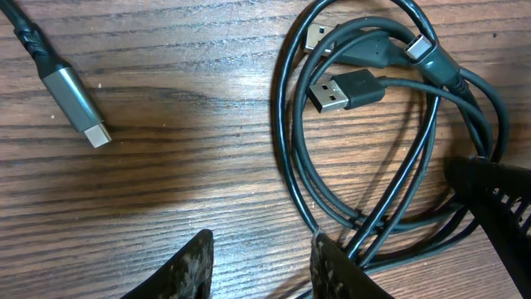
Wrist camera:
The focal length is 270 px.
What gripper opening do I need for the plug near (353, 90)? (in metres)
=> 0.016 m
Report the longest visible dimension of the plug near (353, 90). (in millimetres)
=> 33 mm
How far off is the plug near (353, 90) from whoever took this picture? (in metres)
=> 0.118 m
